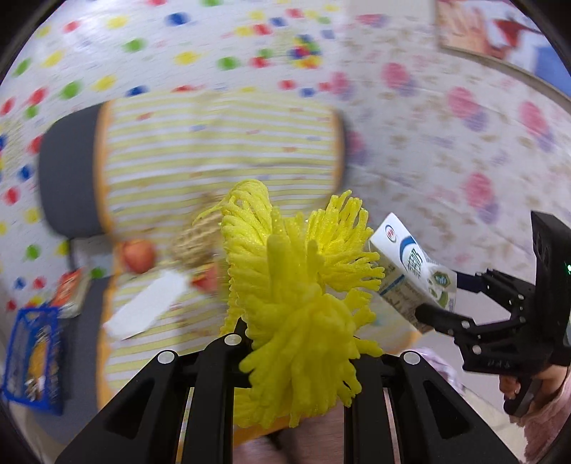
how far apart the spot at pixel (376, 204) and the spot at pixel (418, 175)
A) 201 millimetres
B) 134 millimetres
A
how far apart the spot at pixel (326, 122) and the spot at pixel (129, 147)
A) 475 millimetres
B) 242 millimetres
A
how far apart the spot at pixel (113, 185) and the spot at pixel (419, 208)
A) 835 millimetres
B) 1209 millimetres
A
